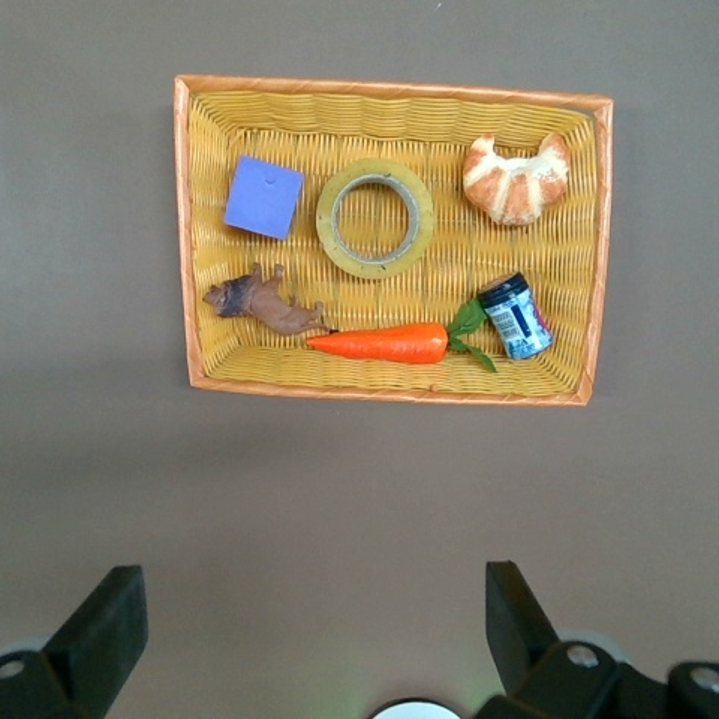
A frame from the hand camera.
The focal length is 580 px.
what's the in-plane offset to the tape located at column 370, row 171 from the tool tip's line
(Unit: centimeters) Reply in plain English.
To face the tape head-on, the hand should translate 2.9 cm right and 19.2 cm up.
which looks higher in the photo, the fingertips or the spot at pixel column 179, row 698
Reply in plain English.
The fingertips are higher in the photo.
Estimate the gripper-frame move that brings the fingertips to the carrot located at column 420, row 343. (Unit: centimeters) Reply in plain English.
Seen from the gripper's frame, the fingertips reach the carrot located at column 420, row 343 by moving 8.0 cm right, 2.9 cm up and 42.5 cm forward.
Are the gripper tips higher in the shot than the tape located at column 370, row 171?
No.
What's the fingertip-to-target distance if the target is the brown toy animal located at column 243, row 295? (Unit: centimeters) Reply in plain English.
From the end effector fingertips to the brown toy animal located at column 243, row 295 it is 41.5 cm.
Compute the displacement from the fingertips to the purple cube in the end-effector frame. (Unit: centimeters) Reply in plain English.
Seen from the gripper's frame, the fingertips reach the purple cube by moving 6.8 cm left, 16.7 cm up and 38.2 cm forward.
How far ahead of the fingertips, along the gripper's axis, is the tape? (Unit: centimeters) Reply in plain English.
Along the gripper's pointing direction, the tape lies ahead of the fingertips by 39.9 cm.
